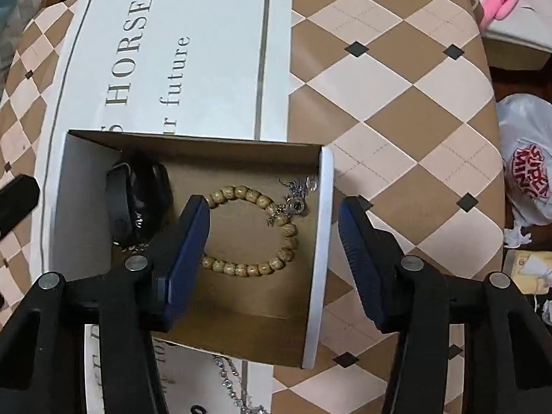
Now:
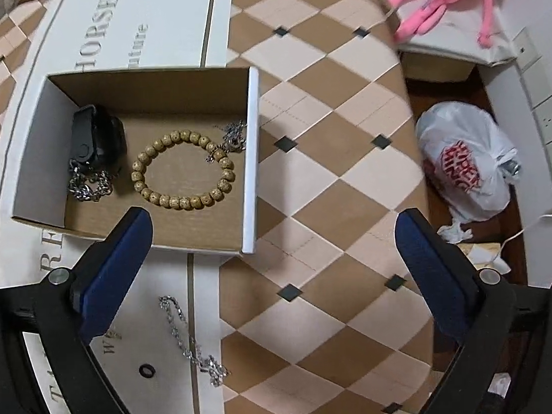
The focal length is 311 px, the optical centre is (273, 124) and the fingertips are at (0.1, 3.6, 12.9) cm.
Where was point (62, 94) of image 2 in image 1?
[90, 144]
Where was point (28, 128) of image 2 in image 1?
[58, 179]
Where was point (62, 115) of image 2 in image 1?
[94, 166]
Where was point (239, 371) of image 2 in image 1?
out of view
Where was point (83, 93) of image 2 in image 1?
[116, 142]
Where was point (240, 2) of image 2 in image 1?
[303, 5]
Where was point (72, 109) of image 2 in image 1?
[105, 163]
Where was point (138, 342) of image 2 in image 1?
[191, 388]
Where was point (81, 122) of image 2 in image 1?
[115, 184]
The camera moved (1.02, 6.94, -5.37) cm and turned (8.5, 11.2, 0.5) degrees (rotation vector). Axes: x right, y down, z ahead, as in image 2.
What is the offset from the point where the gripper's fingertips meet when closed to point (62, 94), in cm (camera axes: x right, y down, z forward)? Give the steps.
Same point in image 1: (90, 144)
Lens distortion: too large to triangulate
Depth by eye ≈ 22.1 cm
Right of the camera ≈ -18.1 cm
Down from the camera ≈ -2.5 cm
From the fingertips = (right, down, depth) - fingertips = (-18.1, -2.5, 22.1) - (0.1, 3.6, 12.9) = (-18.2, -6.1, 9.2) cm
Between the fingers? no
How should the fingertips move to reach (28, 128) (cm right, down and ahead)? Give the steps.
Same point in image 1: (58, 179)
Lens distortion: too large to triangulate
Depth by eye ≈ 18.1 cm
Right of the camera ≈ -18.5 cm
Down from the camera ≈ 0.3 cm
From the fingertips = (right, down, depth) - fingertips = (-18.5, 0.3, 18.1) - (0.1, 3.6, 12.9) = (-18.6, -3.3, 5.2) cm
Between the fingers? no
